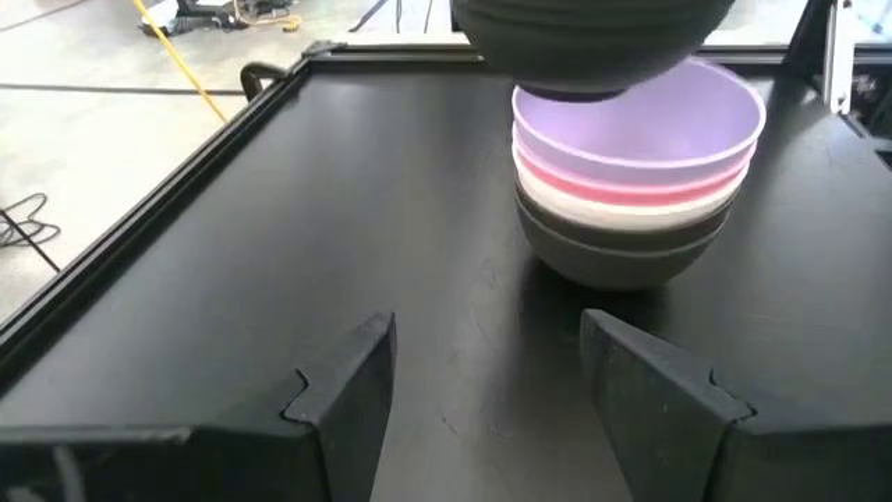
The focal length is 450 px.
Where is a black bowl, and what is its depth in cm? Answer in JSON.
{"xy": [567, 46], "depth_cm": 20.8}
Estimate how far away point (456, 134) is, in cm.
56.0
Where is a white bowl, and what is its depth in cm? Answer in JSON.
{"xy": [636, 218], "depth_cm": 26.1}
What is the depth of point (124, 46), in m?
4.083
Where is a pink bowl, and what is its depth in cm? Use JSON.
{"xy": [602, 193], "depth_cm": 25.5}
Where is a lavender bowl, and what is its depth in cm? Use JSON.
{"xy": [666, 134], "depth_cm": 34.1}
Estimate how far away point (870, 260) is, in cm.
36.2
